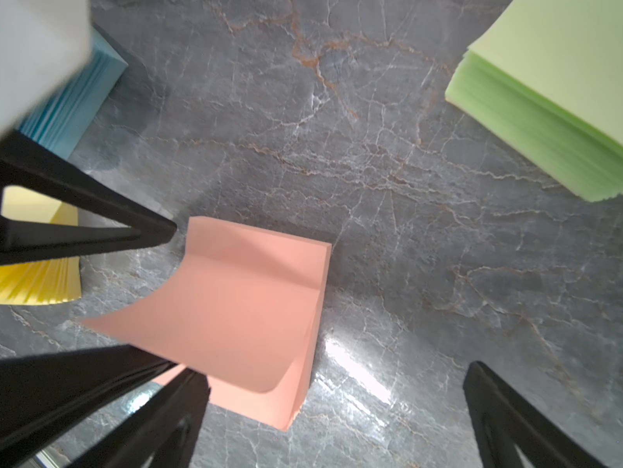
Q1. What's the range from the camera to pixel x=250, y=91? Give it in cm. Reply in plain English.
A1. From the lens, pixel x=250, y=91 is about 14.8 centimeters away.

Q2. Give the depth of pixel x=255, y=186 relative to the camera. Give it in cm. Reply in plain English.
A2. The estimated depth of pixel x=255, y=186 from the camera is 14.9 centimeters.

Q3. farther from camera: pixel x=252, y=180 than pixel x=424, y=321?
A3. Yes

